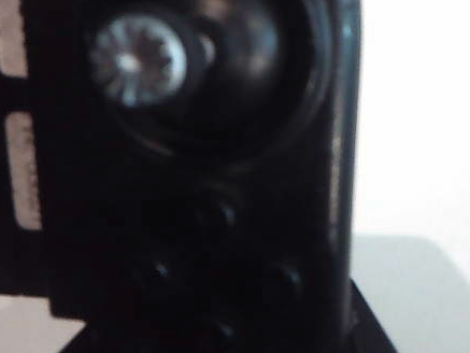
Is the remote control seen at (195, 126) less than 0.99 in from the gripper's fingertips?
No
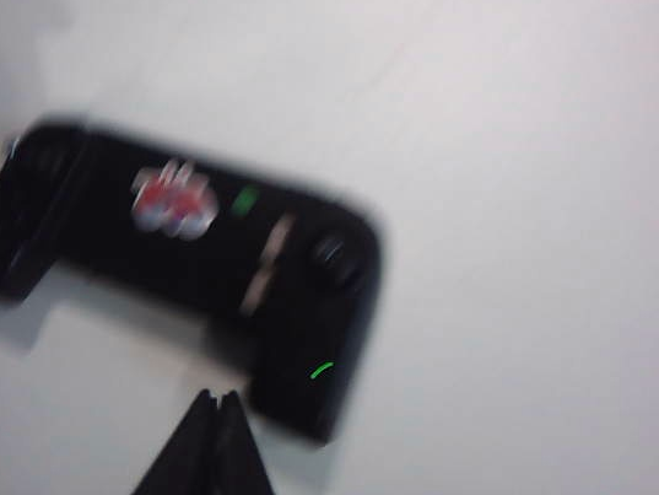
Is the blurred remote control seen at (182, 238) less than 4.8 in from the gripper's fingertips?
No
